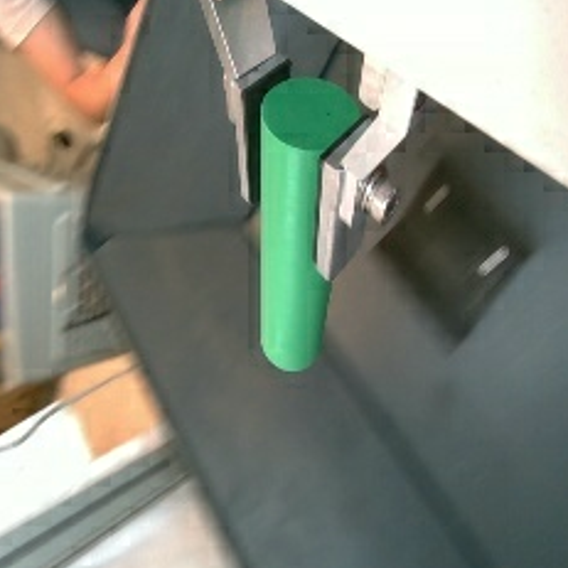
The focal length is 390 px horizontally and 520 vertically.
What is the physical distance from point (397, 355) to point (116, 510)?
355mm

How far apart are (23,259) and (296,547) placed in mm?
696

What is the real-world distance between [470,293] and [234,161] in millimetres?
324

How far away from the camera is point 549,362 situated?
38.1 centimetres

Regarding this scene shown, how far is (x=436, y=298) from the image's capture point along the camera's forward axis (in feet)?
1.361

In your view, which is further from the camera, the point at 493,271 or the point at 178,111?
the point at 178,111

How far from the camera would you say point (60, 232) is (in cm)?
82.0

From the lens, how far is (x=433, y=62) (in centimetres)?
7.1

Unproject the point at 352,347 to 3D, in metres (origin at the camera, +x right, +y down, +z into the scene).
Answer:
(0.089, 0.062, 0.496)

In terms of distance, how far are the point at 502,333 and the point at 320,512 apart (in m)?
0.248

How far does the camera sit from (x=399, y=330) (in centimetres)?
46.2

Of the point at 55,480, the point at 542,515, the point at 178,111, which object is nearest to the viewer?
the point at 542,515

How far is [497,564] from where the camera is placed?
418 mm

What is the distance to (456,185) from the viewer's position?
0.411 m

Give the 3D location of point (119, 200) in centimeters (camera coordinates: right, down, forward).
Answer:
(-23.8, -9.1, 55.0)

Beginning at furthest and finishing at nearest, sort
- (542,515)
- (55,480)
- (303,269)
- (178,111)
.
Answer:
(178,111), (55,480), (542,515), (303,269)

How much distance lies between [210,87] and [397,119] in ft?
1.453

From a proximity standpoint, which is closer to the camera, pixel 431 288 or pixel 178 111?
pixel 431 288

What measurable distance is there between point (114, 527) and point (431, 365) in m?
0.395

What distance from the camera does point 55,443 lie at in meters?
0.464

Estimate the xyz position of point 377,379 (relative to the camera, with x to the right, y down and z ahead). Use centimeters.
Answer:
(11.7, 9.0, 48.1)

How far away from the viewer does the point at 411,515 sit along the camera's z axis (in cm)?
43.7
